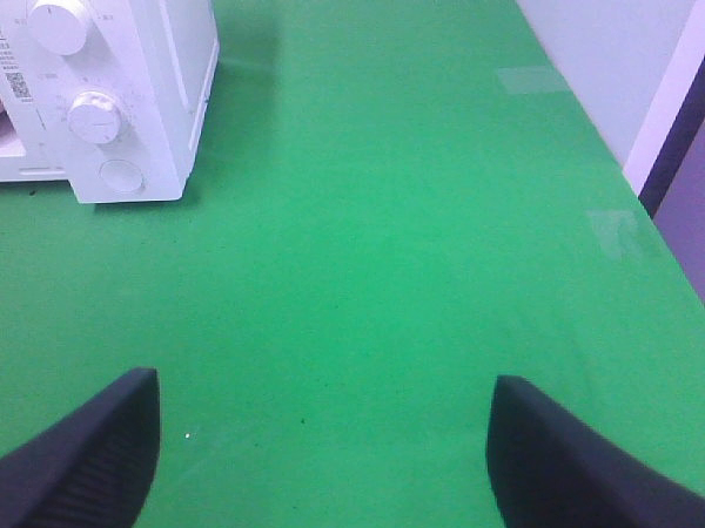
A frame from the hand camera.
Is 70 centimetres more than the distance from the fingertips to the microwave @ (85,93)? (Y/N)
Y
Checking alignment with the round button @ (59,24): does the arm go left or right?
left
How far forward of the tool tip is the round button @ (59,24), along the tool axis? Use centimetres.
Close to 32.2 centimetres.
